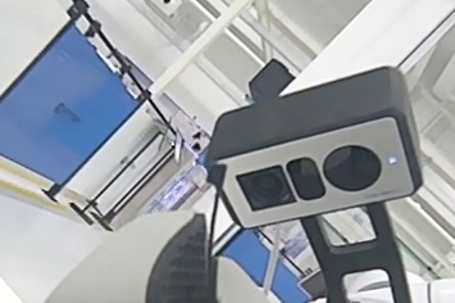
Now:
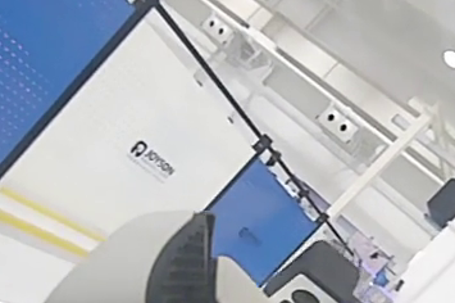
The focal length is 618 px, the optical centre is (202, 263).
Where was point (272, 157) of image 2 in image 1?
[90, 27]
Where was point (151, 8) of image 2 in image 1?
out of view
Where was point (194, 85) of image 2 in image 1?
out of view
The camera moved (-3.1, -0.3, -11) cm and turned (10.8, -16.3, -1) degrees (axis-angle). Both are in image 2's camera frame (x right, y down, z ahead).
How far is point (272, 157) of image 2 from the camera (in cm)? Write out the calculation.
Same point in image 1: (90, 27)
Lens distortion: small
Corrected for the turn = (90, 27) rotated by (-10.8, 16.3, 1) degrees = (272, 155)
Shift in y = 155 - 157 = -2 px, too small to triangulate
Depth ≈ 381.8 cm
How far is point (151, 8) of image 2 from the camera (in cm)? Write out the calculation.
Same point in image 1: out of view, so can't triangulate
Depth ≈ 256.1 cm
